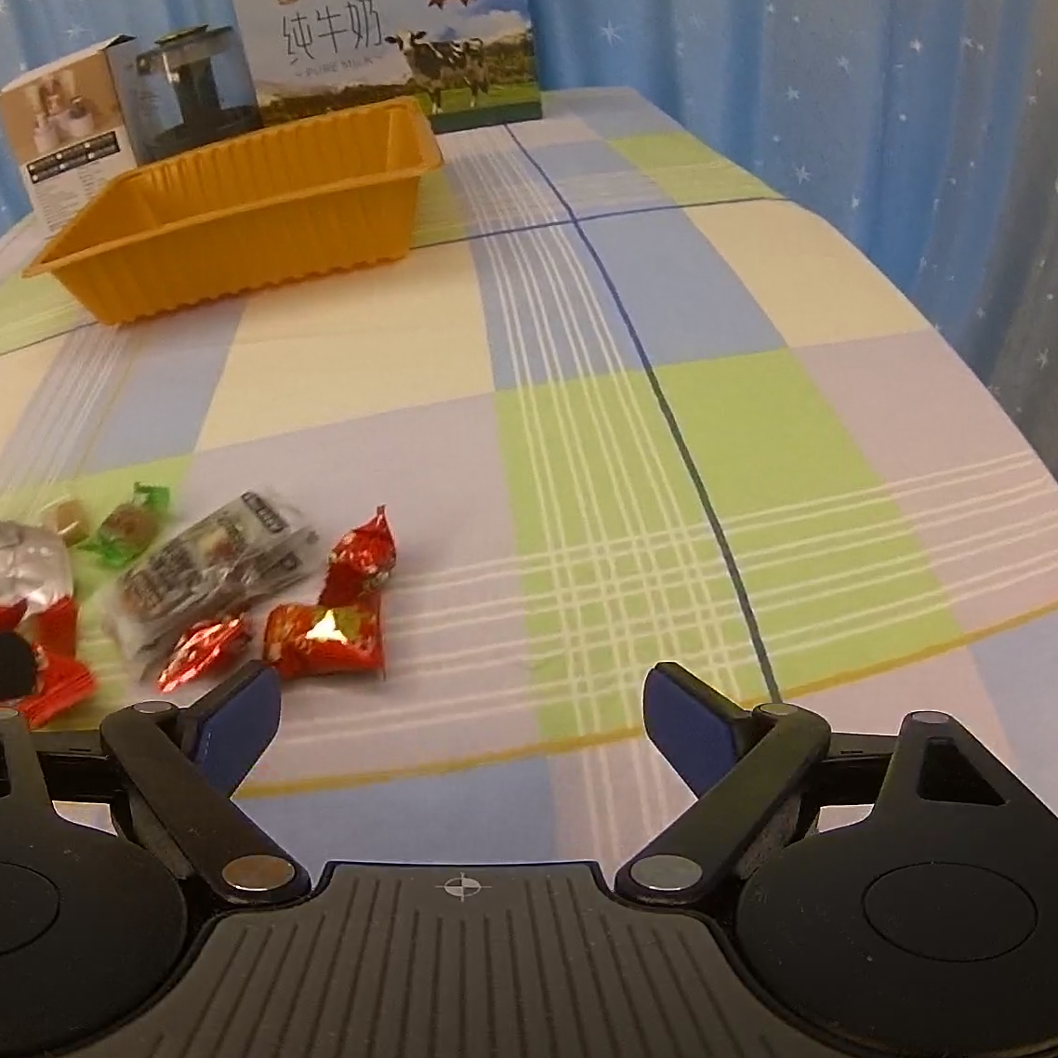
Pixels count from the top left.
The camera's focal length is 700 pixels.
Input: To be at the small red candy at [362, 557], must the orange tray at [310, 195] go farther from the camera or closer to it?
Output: closer
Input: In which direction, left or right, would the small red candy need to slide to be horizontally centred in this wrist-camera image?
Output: right
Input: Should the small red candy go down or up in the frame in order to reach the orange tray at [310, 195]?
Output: up
